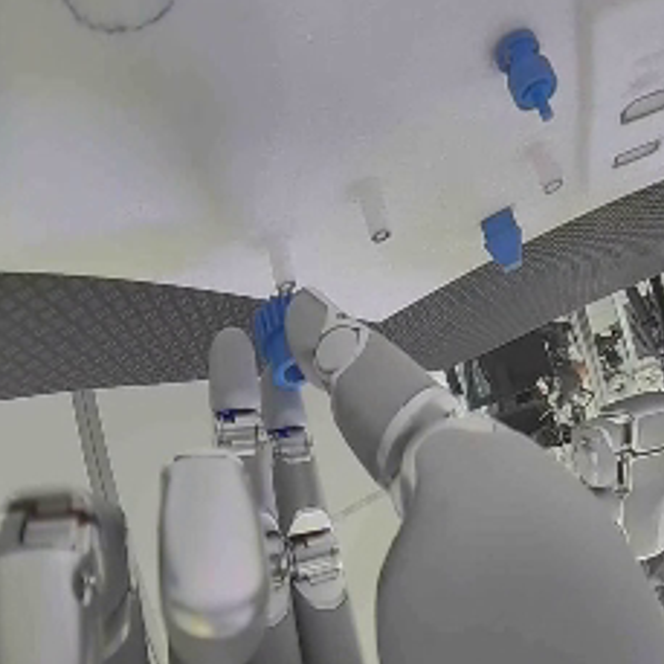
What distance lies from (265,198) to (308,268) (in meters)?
0.063

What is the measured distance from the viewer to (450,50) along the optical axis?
104mm

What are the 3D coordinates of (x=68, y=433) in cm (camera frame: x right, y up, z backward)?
(-57.0, -13.7, -72.9)

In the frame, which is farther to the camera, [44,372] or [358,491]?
[358,491]

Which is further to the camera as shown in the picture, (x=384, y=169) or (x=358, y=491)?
(x=358, y=491)

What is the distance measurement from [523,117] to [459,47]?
47mm

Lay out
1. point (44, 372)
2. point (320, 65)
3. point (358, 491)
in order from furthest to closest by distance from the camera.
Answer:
1. point (358, 491)
2. point (44, 372)
3. point (320, 65)

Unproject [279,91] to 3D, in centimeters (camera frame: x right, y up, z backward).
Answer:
(-1.5, 5.3, -10.3)

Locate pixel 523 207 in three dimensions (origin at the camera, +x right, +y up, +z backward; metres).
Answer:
(0.104, 0.061, -0.204)

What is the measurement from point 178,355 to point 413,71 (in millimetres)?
194

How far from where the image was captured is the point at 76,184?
0.099 metres

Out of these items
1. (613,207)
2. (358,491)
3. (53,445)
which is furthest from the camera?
(358,491)

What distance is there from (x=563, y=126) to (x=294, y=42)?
0.113 m

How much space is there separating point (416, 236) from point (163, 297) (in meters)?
0.128

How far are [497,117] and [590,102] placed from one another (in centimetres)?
3.7

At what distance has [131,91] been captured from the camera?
0.278 ft

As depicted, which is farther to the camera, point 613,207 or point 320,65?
point 613,207

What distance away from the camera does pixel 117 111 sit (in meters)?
0.087

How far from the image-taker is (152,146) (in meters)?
0.102

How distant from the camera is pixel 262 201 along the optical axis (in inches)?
5.61

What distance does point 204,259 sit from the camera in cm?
16.0

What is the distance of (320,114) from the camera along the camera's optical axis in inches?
4.55

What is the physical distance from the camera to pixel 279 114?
0.110 metres
